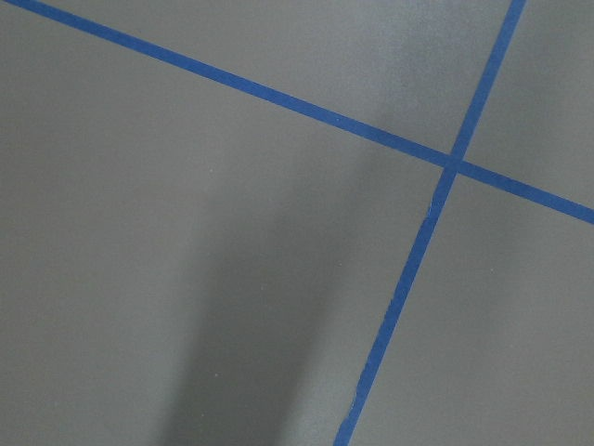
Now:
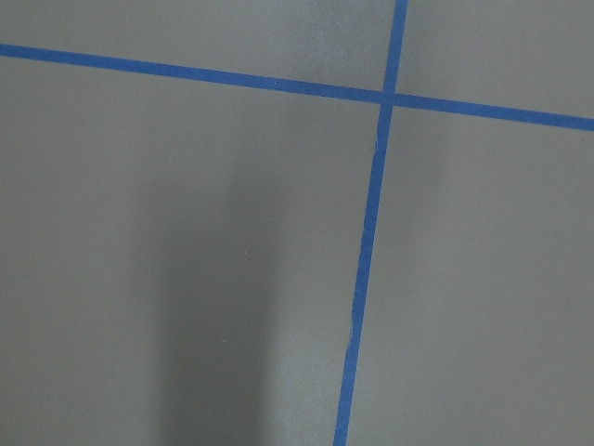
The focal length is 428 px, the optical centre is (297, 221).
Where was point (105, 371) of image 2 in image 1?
[85, 373]
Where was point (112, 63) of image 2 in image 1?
[176, 60]
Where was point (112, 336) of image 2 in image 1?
[102, 339]
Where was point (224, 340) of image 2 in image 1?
[214, 375]
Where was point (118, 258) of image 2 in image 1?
[129, 260]
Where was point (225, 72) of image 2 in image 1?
[288, 96]
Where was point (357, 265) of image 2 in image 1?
[376, 334]
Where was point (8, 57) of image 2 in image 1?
[76, 29]
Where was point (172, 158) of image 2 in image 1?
[210, 171]
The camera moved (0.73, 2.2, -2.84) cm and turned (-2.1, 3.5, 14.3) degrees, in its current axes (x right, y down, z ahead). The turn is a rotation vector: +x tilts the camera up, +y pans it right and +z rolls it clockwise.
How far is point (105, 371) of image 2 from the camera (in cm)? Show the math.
Match in image 1: (85, 373)
Lens distortion: small
Corrected for the turn = (85, 373) rotated by (2.1, -3.5, -14.3) degrees = (99, 411)
Parallax in y = 411 - 371 = 40 px
Pixels from centre = 411 - 221 = 190 px
Depth = (focal length · move down - pixels from centre · move ahead) / parallax = (428 · 2.2 - 190 · (-2.84)) / 40 = (941.6 - (-539.6)) / 40 = 1481.2 / 40 = 37.0 cm
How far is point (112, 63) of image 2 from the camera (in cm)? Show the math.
Match in image 1: (176, 60)
Lens distortion: small
Corrected for the turn = (176, 60) rotated by (2.1, -3.5, -14.3) degrees = (106, 78)
Parallax in y = 78 - 63 = 15 px
Pixels from centre = 78 - 221 = -143 px
Depth = (focal length · move down - pixels from centre · move ahead) / parallax = (428 · 2.2 - (-143) · (-2.84)) / 15 = (941.6 - 406.12) / 15 = 535.48 / 15 = 35.7 cm
